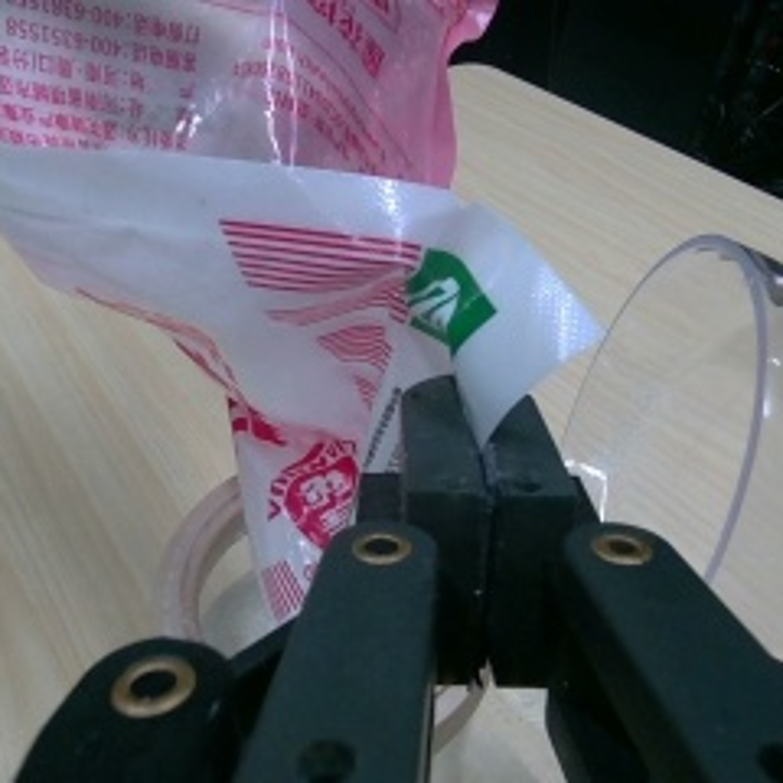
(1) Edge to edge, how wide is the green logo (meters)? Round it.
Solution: 0.01
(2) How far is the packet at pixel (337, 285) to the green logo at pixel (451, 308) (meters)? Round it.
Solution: 0.02
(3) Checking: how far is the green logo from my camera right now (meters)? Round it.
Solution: 0.10
